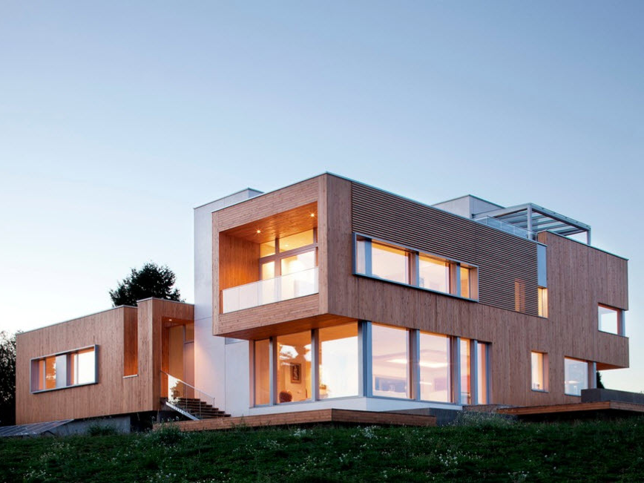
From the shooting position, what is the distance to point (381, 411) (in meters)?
21.3

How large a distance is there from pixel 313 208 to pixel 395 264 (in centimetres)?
289

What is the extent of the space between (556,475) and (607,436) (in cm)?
280

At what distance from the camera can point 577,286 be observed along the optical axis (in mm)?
30793

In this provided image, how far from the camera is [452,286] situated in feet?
82.6

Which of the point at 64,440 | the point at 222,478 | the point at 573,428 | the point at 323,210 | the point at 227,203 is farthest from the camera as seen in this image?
the point at 227,203

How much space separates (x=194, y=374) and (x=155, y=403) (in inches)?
72.2

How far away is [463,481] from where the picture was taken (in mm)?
10558

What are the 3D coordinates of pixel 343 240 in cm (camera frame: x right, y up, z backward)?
(57, 4, -2170)

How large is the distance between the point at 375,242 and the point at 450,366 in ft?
15.8

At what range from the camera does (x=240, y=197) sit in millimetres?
27698

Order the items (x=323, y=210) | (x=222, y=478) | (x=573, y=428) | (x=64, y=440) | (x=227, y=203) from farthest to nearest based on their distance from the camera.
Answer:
(x=227, y=203), (x=323, y=210), (x=64, y=440), (x=573, y=428), (x=222, y=478)

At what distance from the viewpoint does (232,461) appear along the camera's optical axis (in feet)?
40.7

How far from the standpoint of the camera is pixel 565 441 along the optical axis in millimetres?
13173

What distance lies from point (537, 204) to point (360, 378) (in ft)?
41.0

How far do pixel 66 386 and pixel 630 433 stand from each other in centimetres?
2240

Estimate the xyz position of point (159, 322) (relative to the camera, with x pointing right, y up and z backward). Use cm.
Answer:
(-547, -273, -2719)

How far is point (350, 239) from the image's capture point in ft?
71.9

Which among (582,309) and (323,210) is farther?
(582,309)

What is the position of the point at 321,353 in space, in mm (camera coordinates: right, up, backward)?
(-11, -3152, -22736)

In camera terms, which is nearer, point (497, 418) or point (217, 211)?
point (497, 418)

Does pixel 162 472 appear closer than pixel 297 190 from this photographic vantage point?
Yes

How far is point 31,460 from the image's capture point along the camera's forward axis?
13535 millimetres
